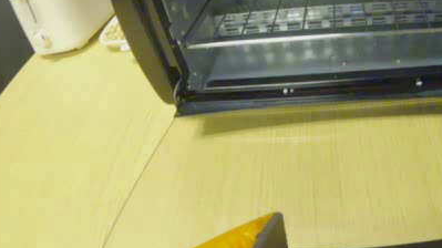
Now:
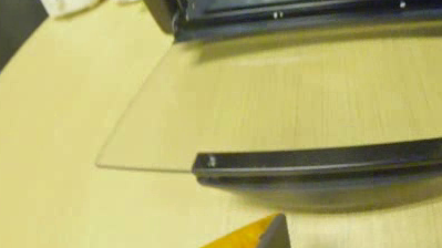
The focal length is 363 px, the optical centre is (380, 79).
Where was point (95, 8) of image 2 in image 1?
[84, 50]
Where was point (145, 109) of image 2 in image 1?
[149, 182]
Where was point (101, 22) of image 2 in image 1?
[91, 68]
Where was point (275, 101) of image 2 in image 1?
[290, 184]
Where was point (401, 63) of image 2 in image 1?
[417, 144]
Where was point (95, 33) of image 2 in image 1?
[86, 81]
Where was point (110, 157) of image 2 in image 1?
[117, 232]
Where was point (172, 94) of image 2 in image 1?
[177, 168]
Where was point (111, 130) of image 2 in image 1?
[114, 201]
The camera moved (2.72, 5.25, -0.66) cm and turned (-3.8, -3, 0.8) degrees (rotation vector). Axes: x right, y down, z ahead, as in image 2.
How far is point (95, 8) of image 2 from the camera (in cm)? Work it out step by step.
Same point in image 1: (84, 50)
Lens distortion: too large to triangulate
Depth ≈ 40.4 cm
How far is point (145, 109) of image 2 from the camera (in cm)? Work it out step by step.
Same point in image 1: (149, 182)
Lens distortion: too large to triangulate
Depth ≈ 26.1 cm
